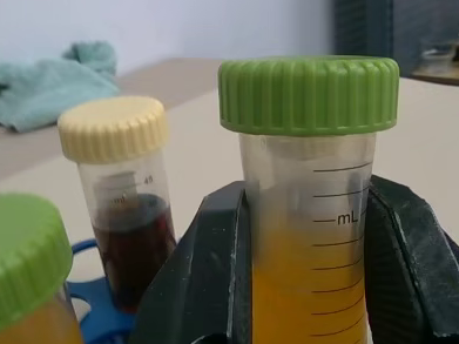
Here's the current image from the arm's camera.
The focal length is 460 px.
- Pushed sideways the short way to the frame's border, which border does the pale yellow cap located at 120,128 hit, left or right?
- left
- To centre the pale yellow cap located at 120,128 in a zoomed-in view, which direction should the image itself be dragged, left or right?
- right
